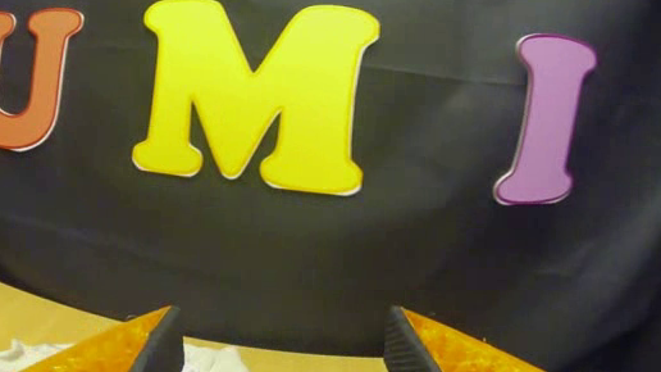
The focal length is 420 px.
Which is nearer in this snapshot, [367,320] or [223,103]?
[223,103]

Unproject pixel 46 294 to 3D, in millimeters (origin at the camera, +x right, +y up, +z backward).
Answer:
(-557, -266, -653)

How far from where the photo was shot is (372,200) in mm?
616

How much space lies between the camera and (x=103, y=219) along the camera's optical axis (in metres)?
0.620

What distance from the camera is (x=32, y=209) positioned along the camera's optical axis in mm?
606

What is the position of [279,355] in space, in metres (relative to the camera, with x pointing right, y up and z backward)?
(-0.083, -0.353, -0.685)

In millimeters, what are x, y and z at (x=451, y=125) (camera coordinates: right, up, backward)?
(184, 100, -591)

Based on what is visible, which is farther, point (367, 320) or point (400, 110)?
point (367, 320)

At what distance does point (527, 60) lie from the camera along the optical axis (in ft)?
1.870

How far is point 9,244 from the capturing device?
621 mm

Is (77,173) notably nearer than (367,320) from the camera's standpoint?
Yes

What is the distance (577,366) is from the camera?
728 mm

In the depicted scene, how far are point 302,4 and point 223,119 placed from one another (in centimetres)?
23.3

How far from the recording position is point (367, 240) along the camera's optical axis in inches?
24.99

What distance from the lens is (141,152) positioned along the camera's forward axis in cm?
59.6

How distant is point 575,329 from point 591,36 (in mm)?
642

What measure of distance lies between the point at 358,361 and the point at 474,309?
0.235 meters

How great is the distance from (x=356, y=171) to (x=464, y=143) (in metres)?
0.172

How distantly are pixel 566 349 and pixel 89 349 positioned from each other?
0.921 metres

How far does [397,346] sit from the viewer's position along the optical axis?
0.449ft

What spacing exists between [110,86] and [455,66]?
0.545m
